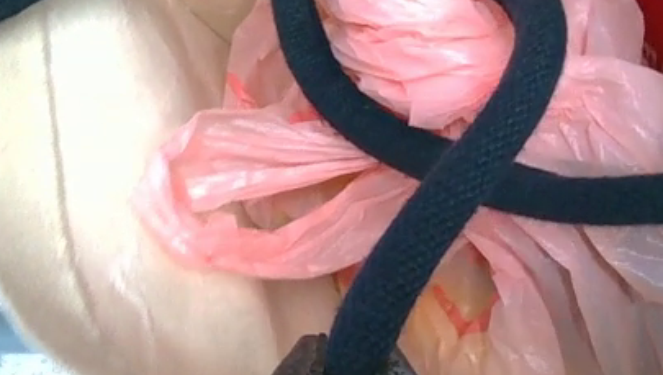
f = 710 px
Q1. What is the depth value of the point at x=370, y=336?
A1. The camera is separated from the point at x=370, y=336 by 0.116 m.

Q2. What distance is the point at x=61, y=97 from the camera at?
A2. The camera depth at the point at x=61, y=97 is 0.203 m.

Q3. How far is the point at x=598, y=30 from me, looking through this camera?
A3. The point at x=598, y=30 lies at roughly 0.195 m from the camera.

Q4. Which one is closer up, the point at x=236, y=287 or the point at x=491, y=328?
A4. Of the two, the point at x=236, y=287 and the point at x=491, y=328, the one nearest the camera is the point at x=491, y=328.

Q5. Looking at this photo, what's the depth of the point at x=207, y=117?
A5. The point at x=207, y=117 sits 0.212 m from the camera.

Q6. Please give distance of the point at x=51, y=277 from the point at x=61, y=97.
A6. Straight-line distance, the point at x=51, y=277 to the point at x=61, y=97: 0.053 m.

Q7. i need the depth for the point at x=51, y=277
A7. The distance between the lens and the point at x=51, y=277 is 0.182 m.

